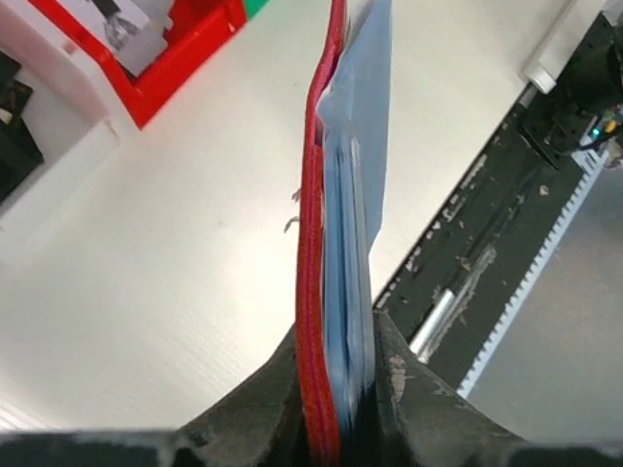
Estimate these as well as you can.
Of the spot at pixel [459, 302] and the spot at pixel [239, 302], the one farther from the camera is the spot at pixel [459, 302].
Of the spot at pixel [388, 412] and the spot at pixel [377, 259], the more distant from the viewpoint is the spot at pixel [377, 259].
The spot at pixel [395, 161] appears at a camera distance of 0.519 metres.
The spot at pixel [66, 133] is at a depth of 0.406 metres.
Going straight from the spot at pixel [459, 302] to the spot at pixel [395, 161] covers 0.144 metres.
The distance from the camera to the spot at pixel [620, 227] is 0.634 metres.
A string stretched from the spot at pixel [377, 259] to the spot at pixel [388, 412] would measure 0.424 metres.
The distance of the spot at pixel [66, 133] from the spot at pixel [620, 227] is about 0.568 metres.
